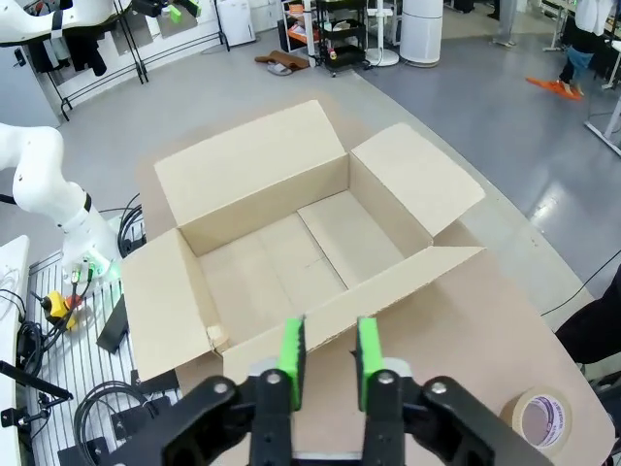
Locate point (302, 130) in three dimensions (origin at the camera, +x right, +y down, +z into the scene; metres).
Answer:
(-0.016, -0.209, 0.626)

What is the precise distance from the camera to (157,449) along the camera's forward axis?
6.7cm

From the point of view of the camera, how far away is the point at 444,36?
332.9cm

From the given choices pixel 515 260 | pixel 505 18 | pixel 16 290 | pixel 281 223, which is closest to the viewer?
pixel 281 223

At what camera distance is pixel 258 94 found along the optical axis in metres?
2.704

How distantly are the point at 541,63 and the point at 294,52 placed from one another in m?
2.807

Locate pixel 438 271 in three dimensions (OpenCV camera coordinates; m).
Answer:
(0.145, 0.033, 0.377)

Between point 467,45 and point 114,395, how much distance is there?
165.51 inches

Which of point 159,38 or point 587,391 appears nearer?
point 587,391

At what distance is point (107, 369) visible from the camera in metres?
0.671

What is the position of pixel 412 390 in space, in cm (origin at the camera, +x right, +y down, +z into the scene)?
(3.1, 4.4, 9.4)

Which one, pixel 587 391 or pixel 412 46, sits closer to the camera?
pixel 587 391

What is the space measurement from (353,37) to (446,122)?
4.327 ft

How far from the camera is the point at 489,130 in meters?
2.198

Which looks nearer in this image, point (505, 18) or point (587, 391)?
point (587, 391)

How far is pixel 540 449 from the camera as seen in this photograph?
345 millimetres

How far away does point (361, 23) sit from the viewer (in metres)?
2.596

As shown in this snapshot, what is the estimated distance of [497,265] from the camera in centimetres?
58.1

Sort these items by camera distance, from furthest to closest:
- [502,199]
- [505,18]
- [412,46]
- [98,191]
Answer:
[505,18] → [412,46] → [98,191] → [502,199]

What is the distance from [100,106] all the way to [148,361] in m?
3.701

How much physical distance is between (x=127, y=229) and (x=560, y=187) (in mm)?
2361

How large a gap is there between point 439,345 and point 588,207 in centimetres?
202.7

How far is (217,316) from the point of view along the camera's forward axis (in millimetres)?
567
